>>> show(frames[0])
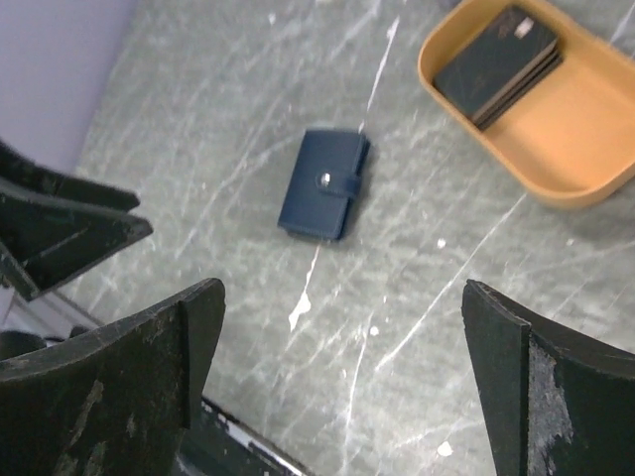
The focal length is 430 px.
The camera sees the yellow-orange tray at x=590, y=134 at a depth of 11.8 in.
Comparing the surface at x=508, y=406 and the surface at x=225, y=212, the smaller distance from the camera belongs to the surface at x=508, y=406.
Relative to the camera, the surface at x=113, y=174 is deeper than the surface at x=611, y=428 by 23.4 in.
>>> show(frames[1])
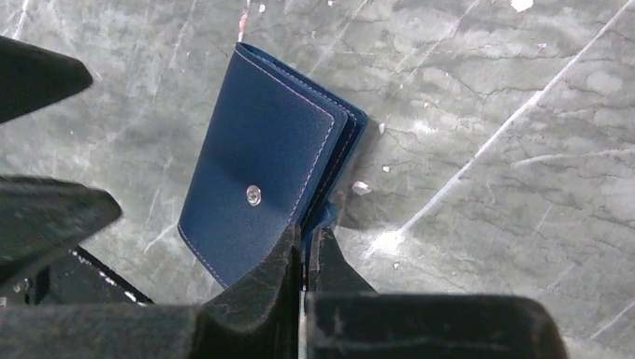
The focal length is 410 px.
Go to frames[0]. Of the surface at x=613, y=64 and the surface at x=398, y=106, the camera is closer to the surface at x=613, y=64.
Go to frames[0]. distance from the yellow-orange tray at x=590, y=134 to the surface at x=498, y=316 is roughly 10.6 in
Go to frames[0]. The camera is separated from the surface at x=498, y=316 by 4.1 in.
